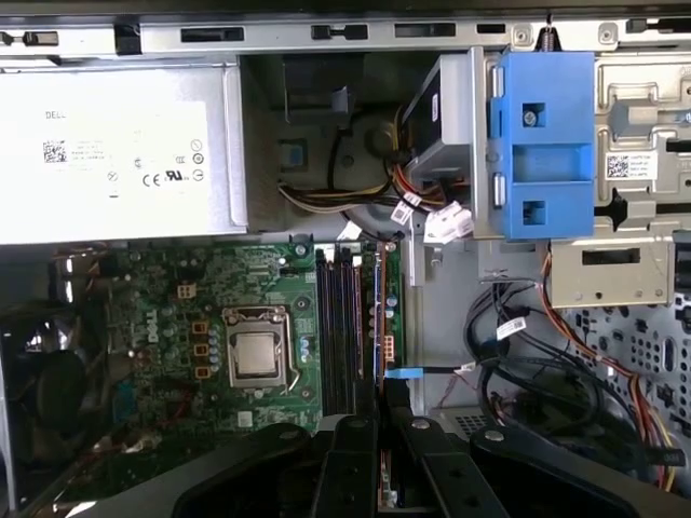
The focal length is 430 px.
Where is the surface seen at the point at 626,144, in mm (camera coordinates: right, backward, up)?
(132, -198, 56)

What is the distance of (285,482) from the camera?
10.3 centimetres

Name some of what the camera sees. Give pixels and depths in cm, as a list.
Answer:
- blue drive bracket (541, 151): 19.4 cm
- ram (381, 307): 33.8 cm
- power supply (119, 151): 19.4 cm
- silver processor (256, 355): 34.3 cm

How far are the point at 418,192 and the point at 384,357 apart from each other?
0.13 meters

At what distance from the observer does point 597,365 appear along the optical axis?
1.090 feet

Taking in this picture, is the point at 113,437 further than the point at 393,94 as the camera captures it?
Yes

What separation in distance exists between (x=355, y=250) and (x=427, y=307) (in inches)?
3.21

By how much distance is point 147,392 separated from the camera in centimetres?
34.8

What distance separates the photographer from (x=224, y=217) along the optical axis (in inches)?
7.79

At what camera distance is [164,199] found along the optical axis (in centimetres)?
19.6

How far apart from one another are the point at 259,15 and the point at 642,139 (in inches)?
7.22

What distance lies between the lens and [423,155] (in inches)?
9.66

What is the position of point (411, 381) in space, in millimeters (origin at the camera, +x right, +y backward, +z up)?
(57, -367, -102)

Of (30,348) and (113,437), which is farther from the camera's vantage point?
(113,437)

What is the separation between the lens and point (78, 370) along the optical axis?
262 millimetres

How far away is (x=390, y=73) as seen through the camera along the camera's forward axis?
0.24 m

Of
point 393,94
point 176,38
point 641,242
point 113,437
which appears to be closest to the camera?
point 176,38

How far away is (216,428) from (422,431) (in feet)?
0.93
